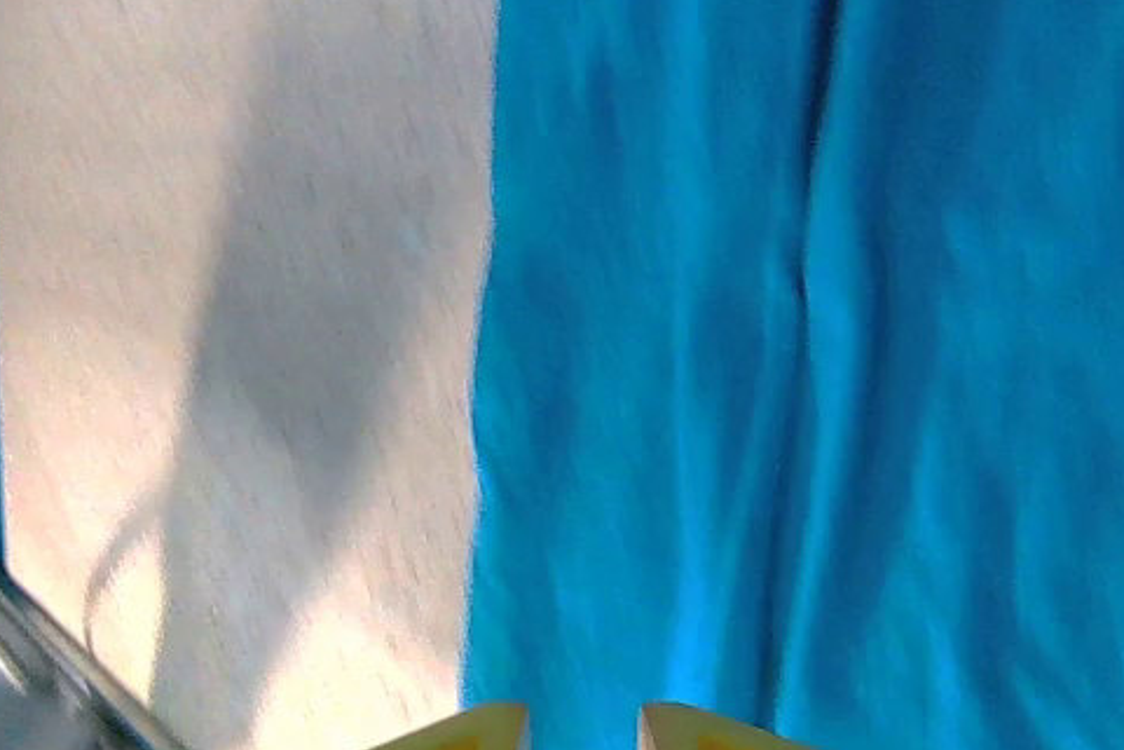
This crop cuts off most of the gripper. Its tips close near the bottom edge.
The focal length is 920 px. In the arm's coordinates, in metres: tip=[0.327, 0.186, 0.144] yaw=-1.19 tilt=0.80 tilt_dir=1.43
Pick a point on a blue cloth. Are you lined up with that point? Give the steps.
Blue cloth: pixel (898, 427)
Spot straight below the gripper: (984, 533)
Offset right in the image ~ -0.020 m
Offset up in the image ~ 0.019 m
Image right, in the arm's axes = (cos(yaw), sin(yaw)) = (cos(-1.19), sin(-1.19)) = (0.372, -0.928)
Image up, in the arm's axes = (-sin(yaw), cos(yaw)) = (0.928, 0.372)
Move = offset right * image right + offset up * image up = -0.020 * (0.372, -0.928) + 0.019 * (0.928, 0.372) = (0.010, 0.026) m
Goal = tip + move = (0.327, 0.186) + (0.010, 0.026) = (0.337, 0.212) m
Length of the move = sqrt(0.010**2 + 0.026**2) = 0.028 m
Lined up (within 0.02 m)? 0.028 >= 0.02, so no
